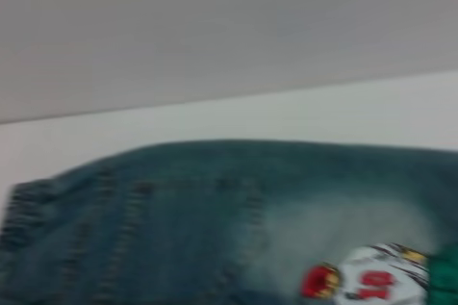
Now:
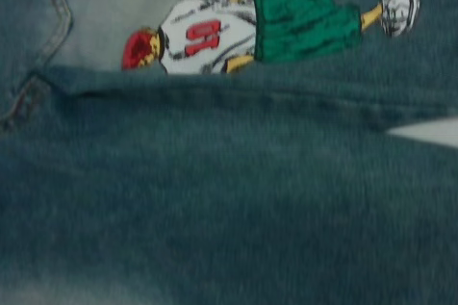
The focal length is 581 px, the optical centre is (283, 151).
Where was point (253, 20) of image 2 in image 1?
[423, 283]
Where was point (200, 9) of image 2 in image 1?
[377, 259]
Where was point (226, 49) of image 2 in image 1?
[396, 303]
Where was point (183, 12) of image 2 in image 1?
[361, 257]
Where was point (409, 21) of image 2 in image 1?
out of view
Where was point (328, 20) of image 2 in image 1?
out of view
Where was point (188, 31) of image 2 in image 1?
[363, 276]
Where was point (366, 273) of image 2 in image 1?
out of view
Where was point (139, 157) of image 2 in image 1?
out of view
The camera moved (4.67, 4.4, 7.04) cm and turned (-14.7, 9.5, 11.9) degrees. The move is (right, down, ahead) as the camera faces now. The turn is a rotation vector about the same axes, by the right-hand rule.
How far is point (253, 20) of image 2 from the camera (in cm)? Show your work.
In image 1: (423, 283)
Lens distortion: small
With the camera's turn undone = (423, 283) rotated by (14.7, -9.5, -11.9) degrees = (330, 111)
Shift in y = 111 - 20 = 91 px
Pixels from centre = 111 - 151 = -40 px
Depth = (focal length · move down - pixels from centre · move ahead) / shift = (581 · 4.4 - (-40) · 7.04) / 91 = (2556.4 - (-281.6)) / 91 = 2838 / 91 = 31.2 cm
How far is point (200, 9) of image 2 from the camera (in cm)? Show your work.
In image 1: (377, 259)
Lens distortion: small
With the camera's turn undone = (377, 259) rotated by (14.7, -9.5, -11.9) degrees = (284, 98)
Shift in y = 98 - 9 = 89 px
Pixels from centre = 98 - 151 = -53 px
Depth = (focal length · move down - pixels from centre · move ahead) / shift = (581 · 4.4 - (-53) · 7.04) / 89 = (2556.4 - (-373.12)) / 89 = 2929.52 / 89 = 32.9 cm
